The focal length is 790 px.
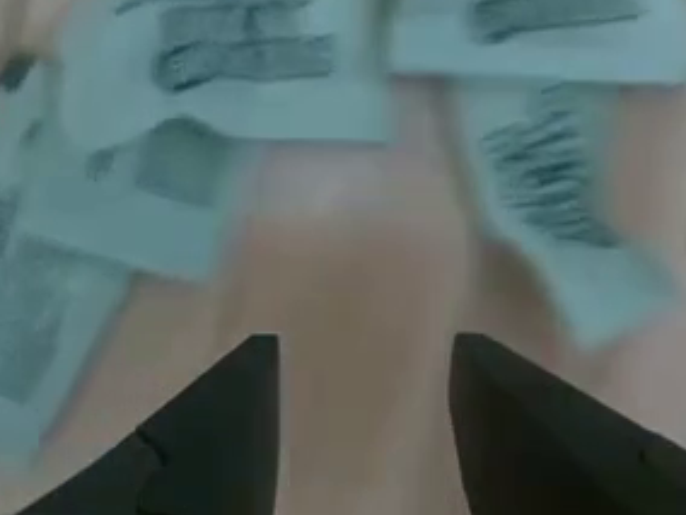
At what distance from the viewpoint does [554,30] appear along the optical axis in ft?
0.48

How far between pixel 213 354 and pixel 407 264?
3.9cm

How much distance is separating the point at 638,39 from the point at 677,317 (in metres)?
0.06

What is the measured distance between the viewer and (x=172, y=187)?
0.431 feet

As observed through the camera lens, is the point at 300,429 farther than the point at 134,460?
Yes

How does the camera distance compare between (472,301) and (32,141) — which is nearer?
(32,141)

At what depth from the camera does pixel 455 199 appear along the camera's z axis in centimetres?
14.9

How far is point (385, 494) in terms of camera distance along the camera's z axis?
0.497 ft

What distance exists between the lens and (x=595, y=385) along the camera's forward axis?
0.16 meters

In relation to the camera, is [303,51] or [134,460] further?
[303,51]

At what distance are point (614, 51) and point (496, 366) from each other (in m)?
0.08

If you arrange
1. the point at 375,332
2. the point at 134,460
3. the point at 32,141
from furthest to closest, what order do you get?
the point at 375,332
the point at 32,141
the point at 134,460

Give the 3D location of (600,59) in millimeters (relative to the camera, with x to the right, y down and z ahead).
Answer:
(48, -37, 149)

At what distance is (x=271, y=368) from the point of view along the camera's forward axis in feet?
0.31

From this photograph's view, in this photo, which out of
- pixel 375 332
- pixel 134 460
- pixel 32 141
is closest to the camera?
pixel 134 460

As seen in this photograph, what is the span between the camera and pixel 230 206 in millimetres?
135

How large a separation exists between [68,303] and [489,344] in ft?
0.23

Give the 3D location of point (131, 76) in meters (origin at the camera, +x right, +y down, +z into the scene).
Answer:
(-0.035, -0.030, 0.127)

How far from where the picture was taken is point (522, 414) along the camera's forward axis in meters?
0.08

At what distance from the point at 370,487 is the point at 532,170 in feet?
0.22

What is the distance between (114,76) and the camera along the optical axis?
0.13 m

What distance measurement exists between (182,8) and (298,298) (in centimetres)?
5.4

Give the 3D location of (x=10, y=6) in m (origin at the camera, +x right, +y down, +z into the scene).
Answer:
(-0.054, -0.041, 0.123)
